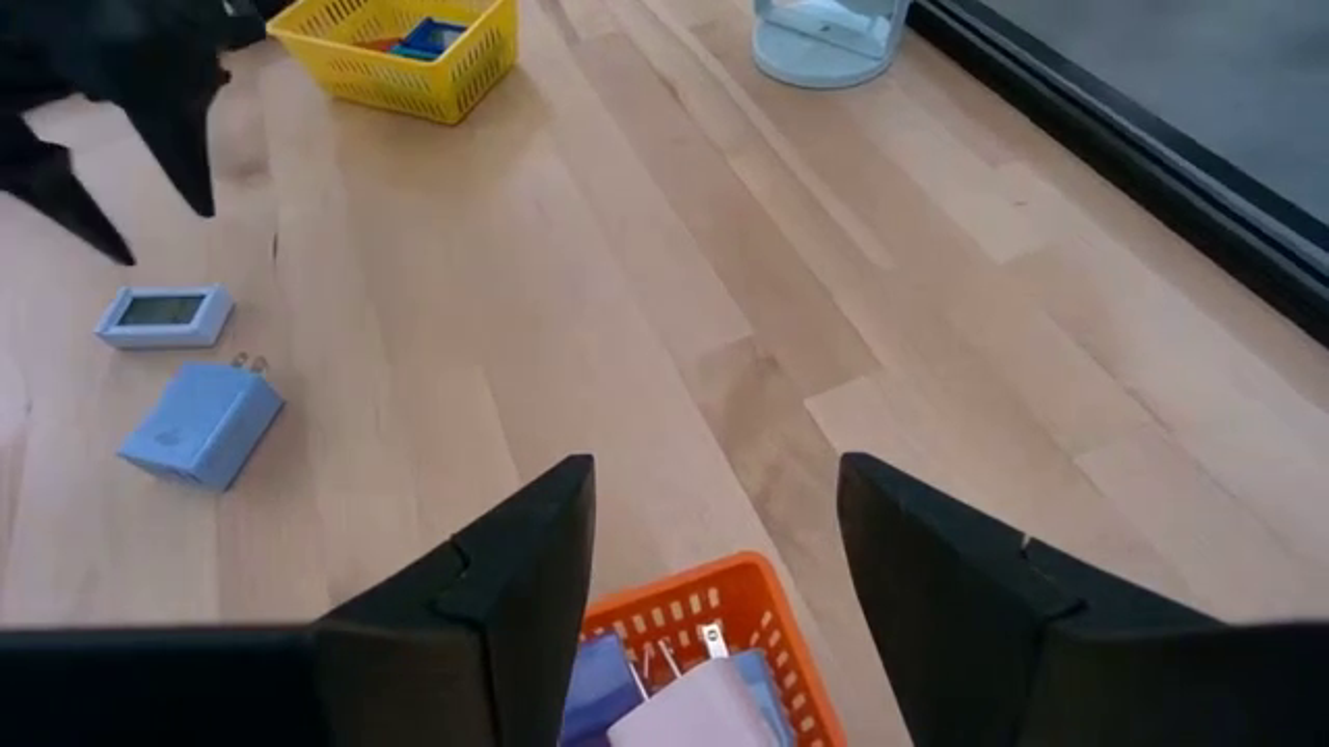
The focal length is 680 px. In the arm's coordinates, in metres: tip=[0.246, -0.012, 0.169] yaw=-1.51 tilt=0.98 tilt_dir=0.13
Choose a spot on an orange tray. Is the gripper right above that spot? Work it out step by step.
Orange tray: at (707, 592)
Where the gripper would land: (736, 664)
Offset right in the picture ≈ -0.009 m
Offset up in the picture ≈ 0.026 m
Picture right, in the arm's axes = (cos(yaw), sin(yaw)) = (cos(-1.51), sin(-1.51)) = (0.061, -0.998)
Picture up, in the arm's axes = (-sin(yaw), cos(yaw)) = (0.998, 0.061)
Move = offset right * picture right + offset up * picture up = -0.009 * (0.061, -0.998) + 0.026 * (0.998, 0.061) = (0.025, 0.011) m
Target = tip + move = (0.246, -0.012) + (0.025, 0.011) = (0.271, -0.001) m
Distance to move = sqrt(0.025^2 + 0.011^2) = 0.027 m
Lined up (within 0.02 m)? 0.027 >= 0.02, so no
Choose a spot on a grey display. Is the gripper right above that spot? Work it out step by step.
Grey display: at (169, 314)
Where the gripper would land: (736, 664)
Offset right in the picture ≈ -0.311 m
Offset up in the picture ≈ 0.199 m
Picture right, in the arm's axes = (cos(yaw), sin(yaw)) = (cos(-1.51), sin(-1.51)) = (0.061, -0.998)
Picture up, in the arm's axes = (-sin(yaw), cos(yaw)) = (0.998, 0.061)
Move = offset right * picture right + offset up * picture up = -0.311 * (0.061, -0.998) + 0.199 * (0.998, 0.061) = (0.180, 0.323) m
Target = tip + move = (0.246, -0.012) + (0.180, 0.323) = (0.426, 0.311) m
Distance to move = sqrt(0.180^2 + 0.323^2) = 0.370 m
Lined up (within 0.02 m)? 0.370 >= 0.02, so no
